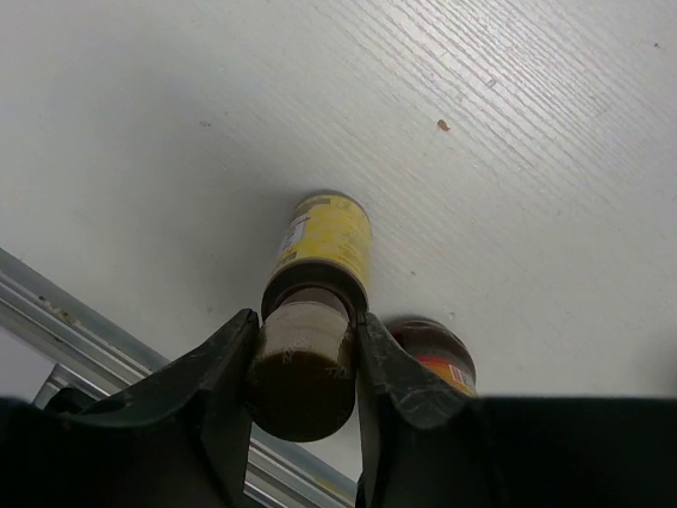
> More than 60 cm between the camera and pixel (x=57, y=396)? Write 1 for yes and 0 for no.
0
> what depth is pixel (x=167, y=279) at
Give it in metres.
Looks like 0.267 m.
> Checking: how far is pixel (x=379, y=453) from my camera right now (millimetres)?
Around 70 mm.
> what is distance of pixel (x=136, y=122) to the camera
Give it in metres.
That's 0.240 m.
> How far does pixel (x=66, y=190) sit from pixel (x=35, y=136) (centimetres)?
It's about 3.1 cm.
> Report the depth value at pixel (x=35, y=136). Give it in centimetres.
I'd say 24.4 cm.
